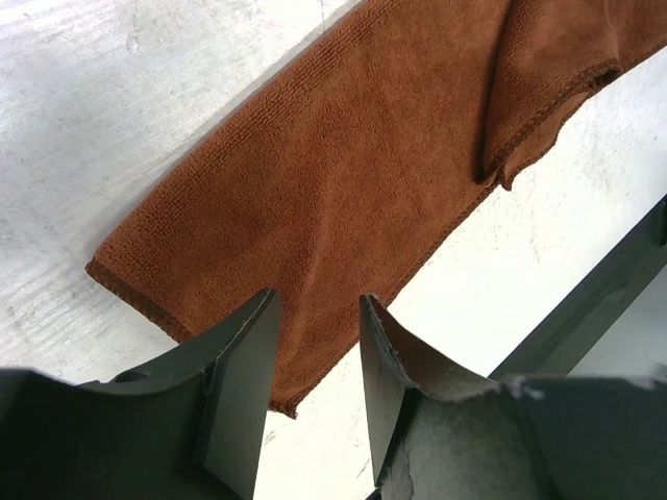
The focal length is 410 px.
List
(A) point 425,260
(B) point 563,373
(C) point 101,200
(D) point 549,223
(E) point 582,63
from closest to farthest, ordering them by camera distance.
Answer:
(C) point 101,200 < (E) point 582,63 < (A) point 425,260 < (D) point 549,223 < (B) point 563,373

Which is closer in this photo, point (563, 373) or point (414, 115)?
point (414, 115)

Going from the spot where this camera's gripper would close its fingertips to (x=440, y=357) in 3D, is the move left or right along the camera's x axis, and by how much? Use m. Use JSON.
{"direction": "right", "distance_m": 0.028}

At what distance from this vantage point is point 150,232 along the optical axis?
0.15 metres

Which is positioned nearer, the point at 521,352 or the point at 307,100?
the point at 307,100

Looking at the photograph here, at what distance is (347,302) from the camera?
0.23 metres

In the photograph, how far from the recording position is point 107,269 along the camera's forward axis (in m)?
0.15

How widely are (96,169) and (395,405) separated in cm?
13.6

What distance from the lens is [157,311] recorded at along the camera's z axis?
0.17 metres

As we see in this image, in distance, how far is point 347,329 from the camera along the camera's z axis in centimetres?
23.4

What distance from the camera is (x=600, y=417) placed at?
0.102 feet

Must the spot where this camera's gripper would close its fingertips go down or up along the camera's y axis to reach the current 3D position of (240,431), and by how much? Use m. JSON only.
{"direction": "down", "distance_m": 0.024}

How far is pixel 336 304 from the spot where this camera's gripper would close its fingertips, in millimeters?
77

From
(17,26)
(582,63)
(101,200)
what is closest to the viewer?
(17,26)

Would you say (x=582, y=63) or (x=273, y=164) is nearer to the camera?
(x=273, y=164)

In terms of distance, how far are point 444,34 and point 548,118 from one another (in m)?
0.10

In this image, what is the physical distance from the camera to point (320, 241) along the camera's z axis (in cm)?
20.3

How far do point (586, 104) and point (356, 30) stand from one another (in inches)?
8.88

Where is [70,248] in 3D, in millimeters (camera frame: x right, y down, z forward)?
(-96, -2, 150)

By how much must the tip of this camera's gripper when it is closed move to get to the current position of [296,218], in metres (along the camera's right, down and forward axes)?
(-0.011, -0.034, 0.041)

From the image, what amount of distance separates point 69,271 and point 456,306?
246 mm

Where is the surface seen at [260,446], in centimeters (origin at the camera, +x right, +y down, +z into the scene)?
(-2.1, 5.6, 12.0)

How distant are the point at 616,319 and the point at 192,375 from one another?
0.59 m

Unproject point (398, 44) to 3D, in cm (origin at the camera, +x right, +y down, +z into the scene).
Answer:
(3.1, -9.8, 18.8)

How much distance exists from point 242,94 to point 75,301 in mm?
104

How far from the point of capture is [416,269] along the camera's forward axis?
0.25m

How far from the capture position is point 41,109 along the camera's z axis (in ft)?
0.43
